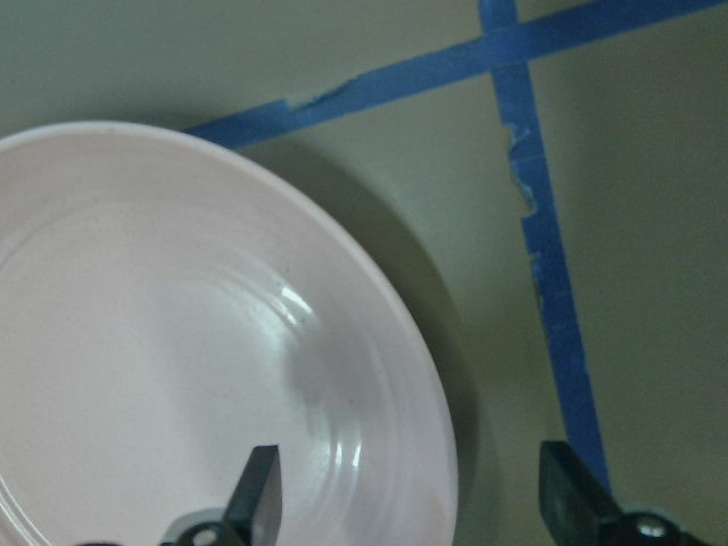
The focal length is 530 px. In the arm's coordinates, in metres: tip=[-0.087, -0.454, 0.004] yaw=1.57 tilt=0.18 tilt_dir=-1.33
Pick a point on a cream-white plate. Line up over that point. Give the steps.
Cream-white plate: pixel (193, 317)
Spot straight below the gripper: (409, 458)
Error right in the picture: about -0.070 m
Error up in the picture: about 0.043 m
Picture right, in the arm's axes = (cos(yaw), sin(yaw)) = (cos(1.57), sin(1.57)) = (0.001, 1.000)
Picture up, in the arm's axes = (-sin(yaw), cos(yaw)) = (-1.000, 0.001)
Move = error right * picture right + error up * picture up = -0.070 * (0.001, 1.000) + 0.043 * (-1.000, 0.001) = (-0.043, -0.070) m
Target = tip + move = (-0.087, -0.454) + (-0.043, -0.070) = (-0.130, -0.524) m
Distance to move = sqrt((-0.043)^2 + (-0.070)^2) = 0.082 m
Lined up before the move (within 0.02 m)? 0.082 >= 0.02, so no
